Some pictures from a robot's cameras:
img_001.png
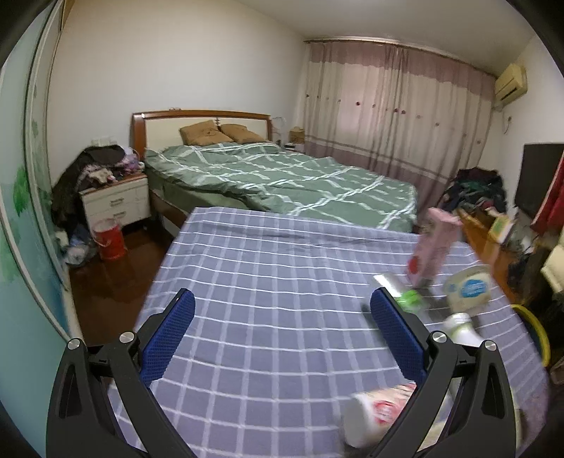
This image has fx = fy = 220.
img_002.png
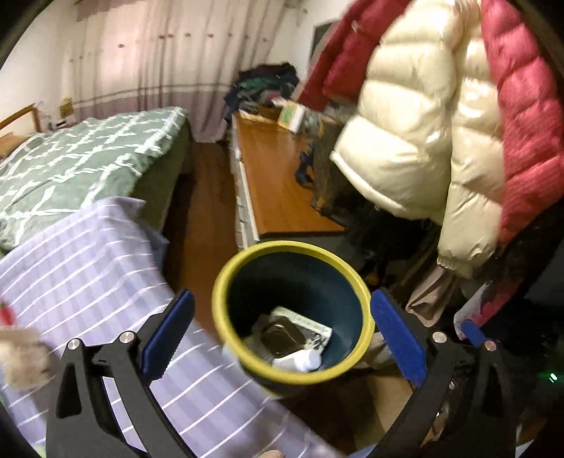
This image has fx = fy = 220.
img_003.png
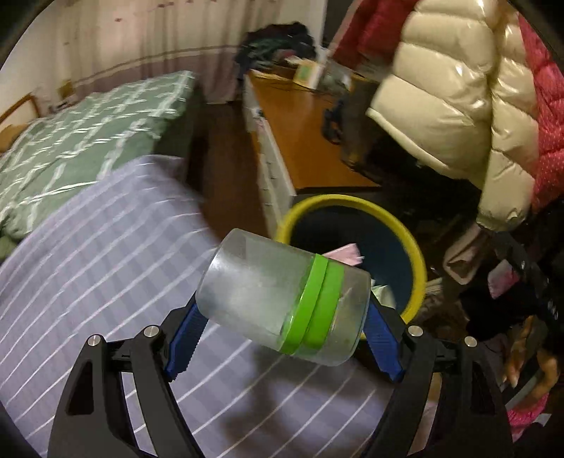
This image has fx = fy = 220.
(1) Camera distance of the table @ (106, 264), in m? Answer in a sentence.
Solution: The camera is separated from the table @ (106, 264) by 0.18 metres.
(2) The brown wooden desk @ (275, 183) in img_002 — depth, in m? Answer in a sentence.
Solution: Seen from the camera, the brown wooden desk @ (275, 183) in img_002 lies at a depth of 0.78 metres.
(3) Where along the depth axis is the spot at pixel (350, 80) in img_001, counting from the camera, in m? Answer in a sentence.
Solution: In camera coordinates, the spot at pixel (350, 80) in img_001 has a depth of 2.45 metres.
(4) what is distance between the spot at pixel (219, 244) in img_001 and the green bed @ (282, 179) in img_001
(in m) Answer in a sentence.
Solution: The Euclidean distance from the spot at pixel (219, 244) in img_001 to the green bed @ (282, 179) in img_001 measures 1.02 metres.
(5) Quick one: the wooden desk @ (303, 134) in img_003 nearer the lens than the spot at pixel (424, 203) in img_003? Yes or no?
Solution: no
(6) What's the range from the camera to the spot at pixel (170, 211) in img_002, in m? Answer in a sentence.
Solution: The spot at pixel (170, 211) in img_002 lies at roughly 1.49 metres from the camera.
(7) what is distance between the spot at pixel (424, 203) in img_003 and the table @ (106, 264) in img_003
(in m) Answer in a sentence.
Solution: The straight-line distance between the spot at pixel (424, 203) in img_003 and the table @ (106, 264) in img_003 is 0.54 metres.
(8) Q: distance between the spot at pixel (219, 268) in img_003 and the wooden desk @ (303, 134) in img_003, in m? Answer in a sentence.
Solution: From the spot at pixel (219, 268) in img_003 to the wooden desk @ (303, 134) in img_003 it is 0.79 metres.
